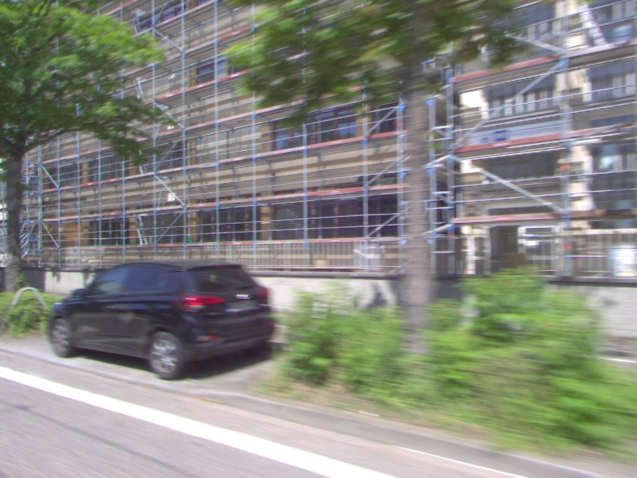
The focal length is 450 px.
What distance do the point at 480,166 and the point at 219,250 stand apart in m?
16.0

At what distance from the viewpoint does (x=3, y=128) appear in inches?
429

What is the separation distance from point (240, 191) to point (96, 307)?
18.1 metres

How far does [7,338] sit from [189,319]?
210 inches

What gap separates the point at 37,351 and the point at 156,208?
1956 centimetres

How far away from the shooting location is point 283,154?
69.0 ft

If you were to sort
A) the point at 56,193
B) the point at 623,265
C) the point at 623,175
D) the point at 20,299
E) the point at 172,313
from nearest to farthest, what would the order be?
the point at 172,313
the point at 623,265
the point at 20,299
the point at 623,175
the point at 56,193

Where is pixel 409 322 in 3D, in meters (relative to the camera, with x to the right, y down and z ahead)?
(0.97, 0.85, 4.70)

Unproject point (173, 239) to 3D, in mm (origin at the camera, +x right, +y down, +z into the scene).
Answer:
(-8539, 70, 27190)

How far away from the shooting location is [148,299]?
6.10 meters

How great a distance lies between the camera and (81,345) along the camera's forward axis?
7043mm

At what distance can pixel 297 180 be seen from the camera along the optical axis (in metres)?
22.1

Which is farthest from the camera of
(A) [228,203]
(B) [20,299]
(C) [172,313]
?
(A) [228,203]

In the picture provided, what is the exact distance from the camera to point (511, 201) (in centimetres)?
1310

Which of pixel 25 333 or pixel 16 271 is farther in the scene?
pixel 16 271

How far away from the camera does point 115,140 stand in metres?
11.2

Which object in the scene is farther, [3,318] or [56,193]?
[56,193]

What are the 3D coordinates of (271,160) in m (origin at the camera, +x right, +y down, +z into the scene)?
(-2.28, -3.73, 22.55)

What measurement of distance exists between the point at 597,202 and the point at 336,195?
10285 mm

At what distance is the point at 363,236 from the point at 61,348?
14.2 meters

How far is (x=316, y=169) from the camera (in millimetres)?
21624

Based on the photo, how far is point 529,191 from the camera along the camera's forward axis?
12.9 meters

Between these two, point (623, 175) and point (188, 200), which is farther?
point (188, 200)
